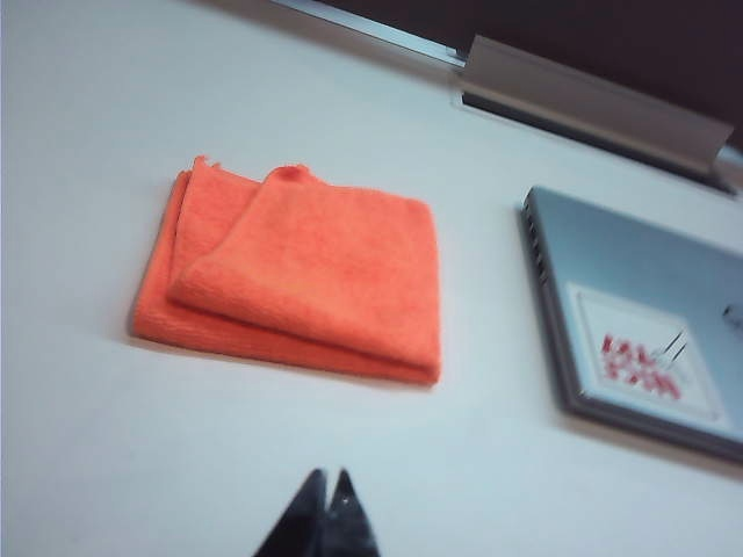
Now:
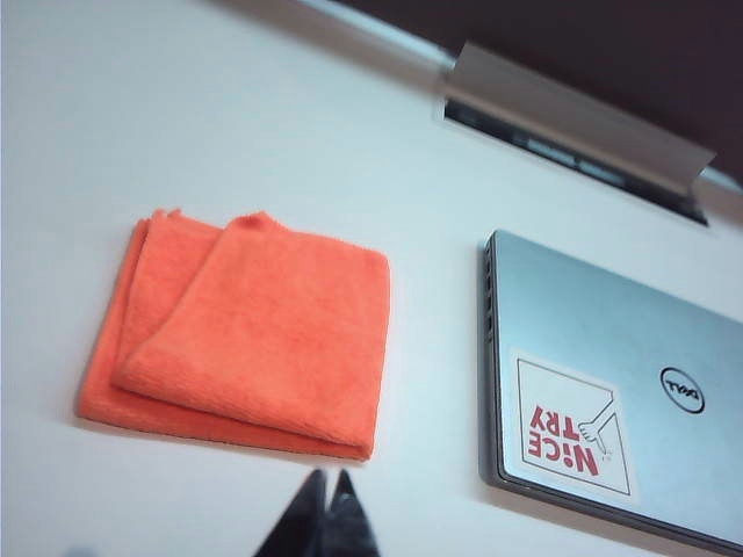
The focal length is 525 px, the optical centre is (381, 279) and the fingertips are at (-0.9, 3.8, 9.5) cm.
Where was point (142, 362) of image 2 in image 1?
[200, 271]
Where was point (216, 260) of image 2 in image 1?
[260, 202]
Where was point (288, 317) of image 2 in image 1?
[337, 252]
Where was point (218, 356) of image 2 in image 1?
[273, 281]
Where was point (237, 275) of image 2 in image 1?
[282, 216]
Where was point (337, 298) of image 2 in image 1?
[384, 239]
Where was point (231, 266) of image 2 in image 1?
[276, 208]
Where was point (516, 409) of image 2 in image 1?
[584, 338]
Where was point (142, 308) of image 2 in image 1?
[191, 237]
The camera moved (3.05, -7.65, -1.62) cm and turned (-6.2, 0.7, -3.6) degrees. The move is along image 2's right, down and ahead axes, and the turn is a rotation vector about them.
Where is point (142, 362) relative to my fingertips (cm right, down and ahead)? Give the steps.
Same point in image 1: (200, 271)
Lens distortion: small
With the camera's turn undone = (200, 271) rotated by (6.2, -0.7, 3.6) degrees = (194, 202)
Disparity in y = 202 − 362 = -160 px
Pixels from centre = 202 − 279 = -77 px
Depth = (focal length × move down − pixels from centre × move ahead) / disparity = (525 × (-7.65) − (-77) × (-1.62)) / (-160) = (-4016.25 − 124.74) / (-160) = -4140.99 / (-160) = 25.9 cm
Right of the camera = (x − centre x) × depth / focal length = (142 − 381) × 25.9 / 525 = -11.8 cm
Down from the camera = (y − centre y) × depth / focal length = (362 − 279) × 25.9 / 525 = 4.1 cm
From the fingertips = (right, down, depth) − fingertips = (-11.8, 4.1, 25.9) − (-0.9, 3.8, 9.5) = (-10.9, 0.3, 16.4) cm
Would closing now pinch that exact spot? no
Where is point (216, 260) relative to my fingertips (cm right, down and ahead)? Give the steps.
Same point in image 1: (260, 202)
Lens distortion: small
With the camera's turn undone = (260, 202) rotated by (6.2, -0.7, 3.6) degrees = (257, 135)
Disparity in y = 135 − 260 = -125 px
Pixels from centre = 135 − 279 = -144 px
Depth = (focal length × move down − pixels from centre × move ahead) / disparity = (525 × (-7.65) − (-144) × (-1.62)) / (-125) = (-4016.25 − 233.28) / (-125) = -4249.53 / (-125) = 34.0 cm
Right of the camera = (x − centre x) × depth / focal length = (216 − 381) × 34.0 / 525 = -10.7 cm
Down from the camera = (y − centre y) × depth / focal length = (260 − 279) × 34.0 / 525 = -1.2 cm
From the fingertips = (right, down, depth) − fingertips = (-10.7, -1.2, 34.0) − (-0.9, 3.8, 9.5) = (-9.8, -5.0, 24.5) cm
Would closing now pinch that exact spot? no
